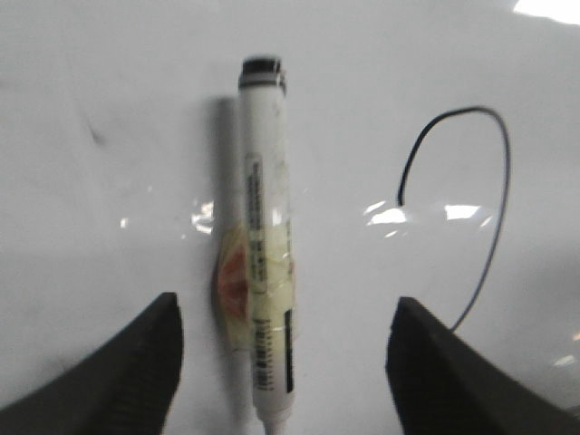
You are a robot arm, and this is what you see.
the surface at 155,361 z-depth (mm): 95
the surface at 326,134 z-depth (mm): 166
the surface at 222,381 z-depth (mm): 163
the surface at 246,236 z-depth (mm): 141
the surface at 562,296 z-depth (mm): 233
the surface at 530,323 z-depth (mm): 225
